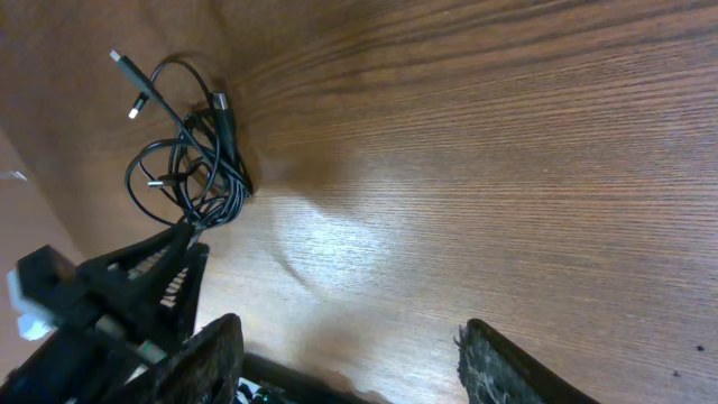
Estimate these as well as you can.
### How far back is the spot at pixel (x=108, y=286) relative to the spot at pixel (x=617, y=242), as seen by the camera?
The gap is 51 mm.

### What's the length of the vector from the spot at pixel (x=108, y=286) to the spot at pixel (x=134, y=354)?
Roughly 46 mm in a straight line.

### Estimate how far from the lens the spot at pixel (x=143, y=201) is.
Close to 475 mm.

